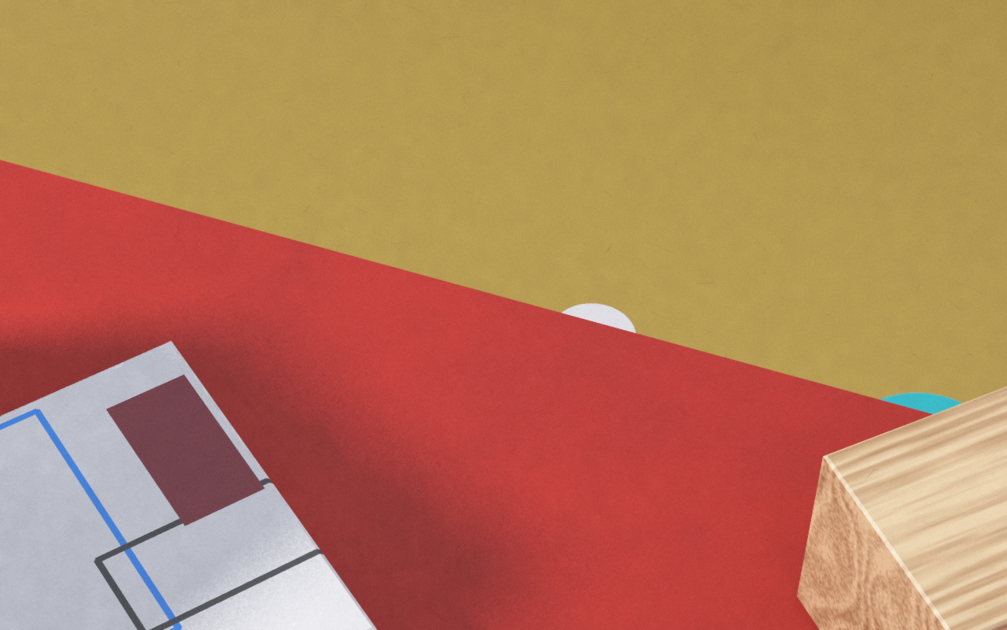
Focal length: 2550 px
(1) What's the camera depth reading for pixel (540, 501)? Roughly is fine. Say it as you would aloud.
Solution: Fifty-four centimetres
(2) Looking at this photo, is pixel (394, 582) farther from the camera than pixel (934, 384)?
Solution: Nope
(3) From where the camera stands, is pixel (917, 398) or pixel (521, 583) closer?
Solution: Pixel (521, 583)
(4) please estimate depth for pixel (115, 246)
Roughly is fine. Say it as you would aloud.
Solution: Fifty-eight centimetres
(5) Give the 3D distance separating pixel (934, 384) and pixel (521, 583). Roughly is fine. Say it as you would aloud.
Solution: One hundred thirty-nine centimetres
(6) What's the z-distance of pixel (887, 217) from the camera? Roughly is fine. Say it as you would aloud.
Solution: One hundred ninety-nine centimetres
